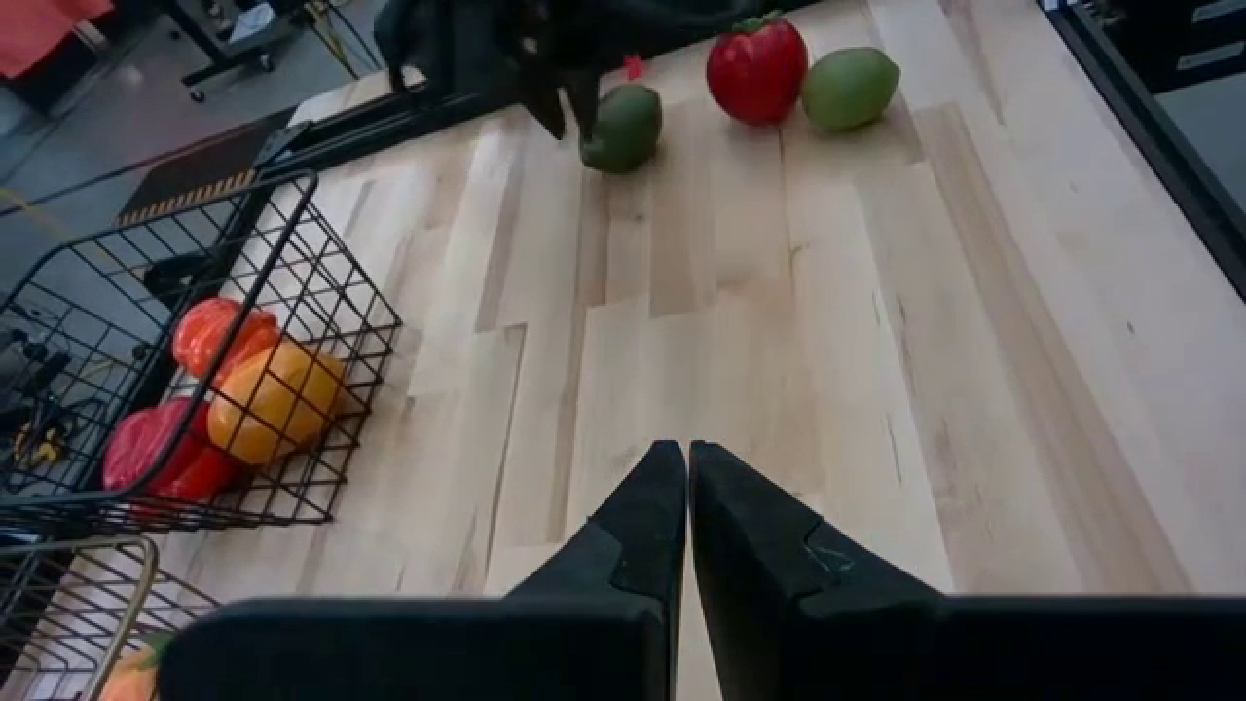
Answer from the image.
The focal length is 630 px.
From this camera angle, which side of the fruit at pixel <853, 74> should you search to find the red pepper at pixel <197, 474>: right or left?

Left.

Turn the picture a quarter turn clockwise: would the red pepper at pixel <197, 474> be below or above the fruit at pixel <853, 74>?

Above.

